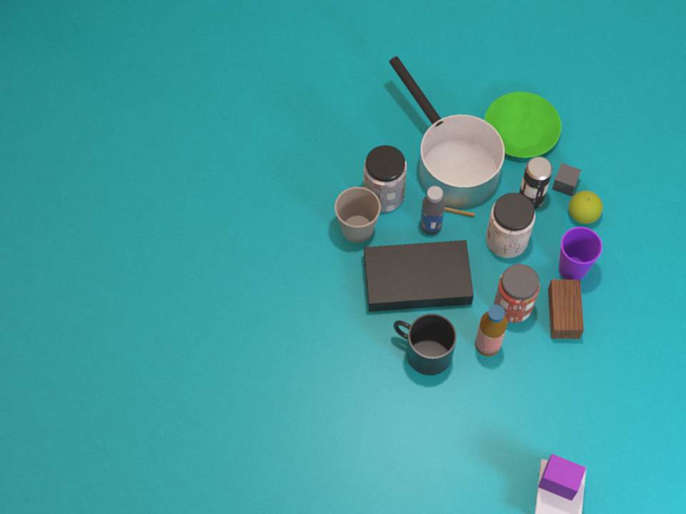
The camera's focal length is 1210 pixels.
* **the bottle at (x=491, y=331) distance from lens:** 2.3 m
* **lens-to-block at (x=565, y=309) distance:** 2.4 m
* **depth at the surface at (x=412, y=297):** 2.4 m
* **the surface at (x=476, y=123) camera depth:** 2.5 m
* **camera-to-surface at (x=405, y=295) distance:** 2.4 m
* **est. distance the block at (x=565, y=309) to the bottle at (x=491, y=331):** 0.2 m
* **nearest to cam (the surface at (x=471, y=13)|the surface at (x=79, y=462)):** The surface at (x=79, y=462)
